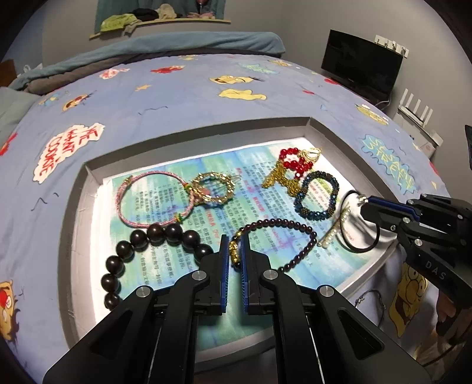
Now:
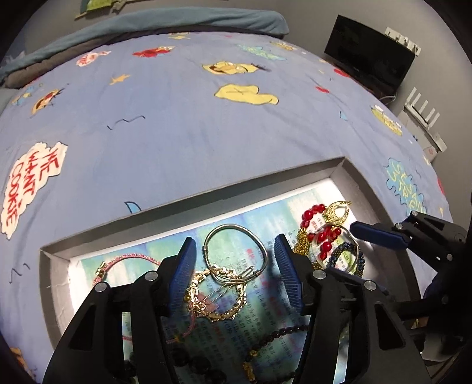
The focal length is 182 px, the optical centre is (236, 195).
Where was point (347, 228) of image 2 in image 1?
[319, 165]
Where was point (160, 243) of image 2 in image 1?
[176, 166]
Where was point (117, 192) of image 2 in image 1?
hidden
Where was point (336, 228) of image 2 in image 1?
[309, 162]
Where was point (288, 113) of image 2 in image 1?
[274, 104]
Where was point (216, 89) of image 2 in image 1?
[219, 92]
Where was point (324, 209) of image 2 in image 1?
[298, 151]
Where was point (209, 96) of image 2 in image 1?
[213, 96]
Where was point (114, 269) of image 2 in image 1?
[138, 182]
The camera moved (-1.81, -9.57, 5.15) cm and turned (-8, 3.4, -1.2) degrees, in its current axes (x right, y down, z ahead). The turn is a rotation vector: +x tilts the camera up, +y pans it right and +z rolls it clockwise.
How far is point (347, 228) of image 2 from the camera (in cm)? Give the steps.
In image 1: (319, 165)
Lens distortion: too large to triangulate
Depth by eye ≈ 15.3 cm
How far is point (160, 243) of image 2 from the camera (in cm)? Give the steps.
In image 1: (176, 166)
Lens distortion: too large to triangulate
Depth by eye ≈ 12.5 cm
